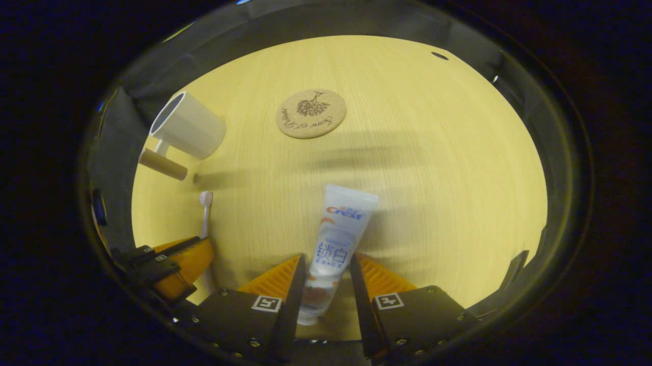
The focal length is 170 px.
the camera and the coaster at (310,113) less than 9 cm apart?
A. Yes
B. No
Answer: B
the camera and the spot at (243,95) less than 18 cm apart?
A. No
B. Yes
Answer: A
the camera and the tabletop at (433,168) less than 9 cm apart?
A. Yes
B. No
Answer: B
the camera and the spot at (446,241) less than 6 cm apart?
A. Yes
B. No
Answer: B
